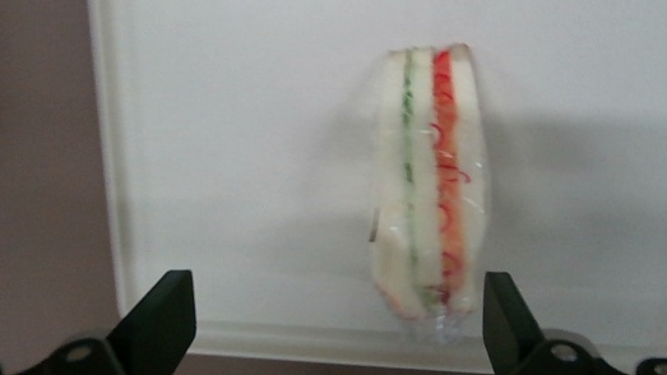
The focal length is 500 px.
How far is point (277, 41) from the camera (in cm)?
29.6
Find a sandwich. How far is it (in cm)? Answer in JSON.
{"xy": [427, 204], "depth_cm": 23.1}
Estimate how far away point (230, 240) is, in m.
0.323
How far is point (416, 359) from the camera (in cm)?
32.8
